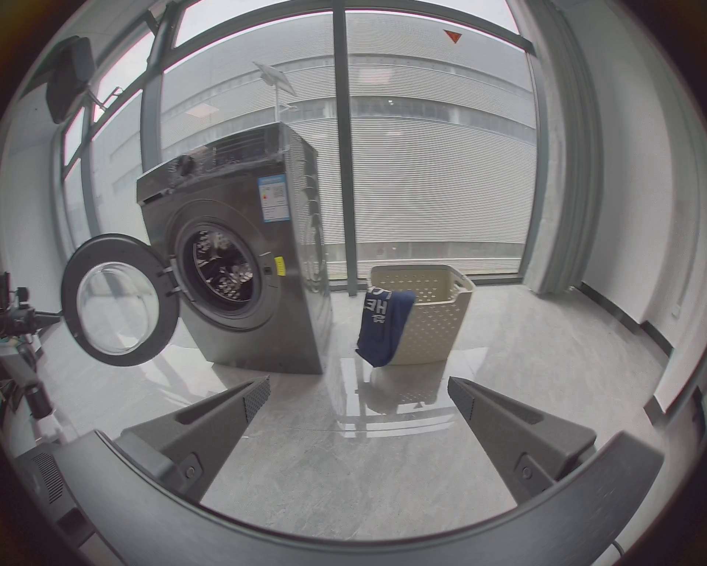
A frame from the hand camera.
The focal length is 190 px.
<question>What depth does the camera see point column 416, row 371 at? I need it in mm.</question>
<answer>716 millimeters.</answer>
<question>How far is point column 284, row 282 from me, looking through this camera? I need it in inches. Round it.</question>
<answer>20 inches.</answer>
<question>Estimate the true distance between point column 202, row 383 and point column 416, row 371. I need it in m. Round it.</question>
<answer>0.93 meters.</answer>
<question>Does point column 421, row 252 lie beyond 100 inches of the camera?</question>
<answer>Nope.</answer>
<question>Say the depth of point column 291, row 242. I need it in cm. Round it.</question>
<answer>46 centimeters.</answer>
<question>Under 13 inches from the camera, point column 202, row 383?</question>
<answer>Nope.</answer>
